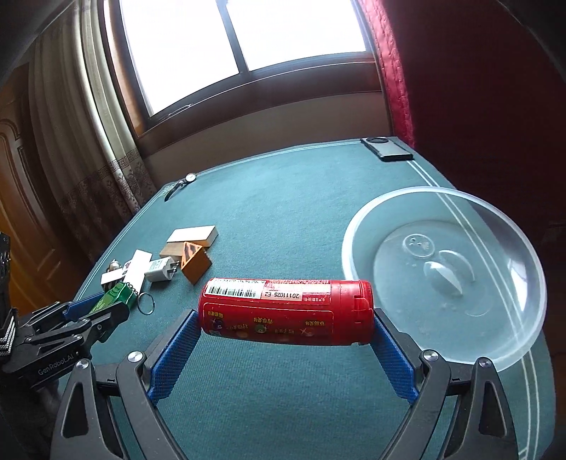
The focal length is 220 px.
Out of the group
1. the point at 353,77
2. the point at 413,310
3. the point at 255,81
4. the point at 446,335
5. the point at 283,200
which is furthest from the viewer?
the point at 255,81

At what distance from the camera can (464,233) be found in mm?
202

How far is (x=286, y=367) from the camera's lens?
6.18 inches

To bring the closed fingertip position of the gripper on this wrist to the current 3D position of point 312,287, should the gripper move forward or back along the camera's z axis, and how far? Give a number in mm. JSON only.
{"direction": "back", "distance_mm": 24}

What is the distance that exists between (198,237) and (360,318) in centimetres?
26.7

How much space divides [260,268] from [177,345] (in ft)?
0.543

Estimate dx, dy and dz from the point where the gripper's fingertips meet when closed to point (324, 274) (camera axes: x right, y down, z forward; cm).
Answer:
(4.0, -1.1, 8.8)

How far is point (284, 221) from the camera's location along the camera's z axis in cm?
30.3

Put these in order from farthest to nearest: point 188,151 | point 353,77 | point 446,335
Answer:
1. point 188,151
2. point 353,77
3. point 446,335

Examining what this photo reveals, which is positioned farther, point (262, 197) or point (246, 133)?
point (246, 133)

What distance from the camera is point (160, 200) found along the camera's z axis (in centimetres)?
56.8

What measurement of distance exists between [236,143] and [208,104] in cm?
19.5

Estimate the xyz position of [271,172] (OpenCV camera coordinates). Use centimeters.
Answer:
(-2.8, -16.6, 45.3)

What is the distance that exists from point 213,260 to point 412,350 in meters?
0.256

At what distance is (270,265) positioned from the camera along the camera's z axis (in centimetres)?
24.6

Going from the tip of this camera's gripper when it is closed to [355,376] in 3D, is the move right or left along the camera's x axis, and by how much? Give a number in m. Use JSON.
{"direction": "right", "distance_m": 0.052}

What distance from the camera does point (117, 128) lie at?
64.2cm

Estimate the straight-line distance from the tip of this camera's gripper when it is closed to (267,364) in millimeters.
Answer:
69

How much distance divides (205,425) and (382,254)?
0.779 ft

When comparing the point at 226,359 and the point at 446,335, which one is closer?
the point at 446,335

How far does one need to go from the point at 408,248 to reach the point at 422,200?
7.6cm

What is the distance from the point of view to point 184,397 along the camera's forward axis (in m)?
0.148

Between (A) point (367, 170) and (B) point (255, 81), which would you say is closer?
(A) point (367, 170)

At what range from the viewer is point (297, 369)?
0.503 ft

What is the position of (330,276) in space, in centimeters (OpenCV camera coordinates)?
(4.6, 2.8, 21.4)

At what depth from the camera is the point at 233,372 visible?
162 mm

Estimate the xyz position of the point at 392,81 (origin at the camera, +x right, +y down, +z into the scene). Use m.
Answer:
(0.281, -0.436, 0.387)
